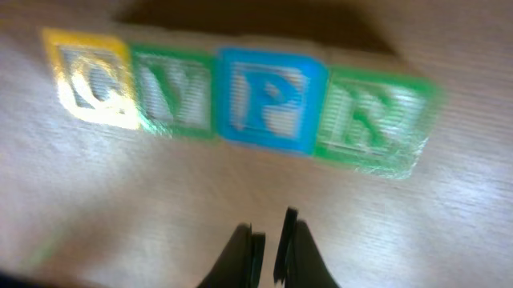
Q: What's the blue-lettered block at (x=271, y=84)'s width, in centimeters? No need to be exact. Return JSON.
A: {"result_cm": 3}
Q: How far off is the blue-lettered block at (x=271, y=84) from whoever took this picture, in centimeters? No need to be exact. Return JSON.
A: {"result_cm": 8}
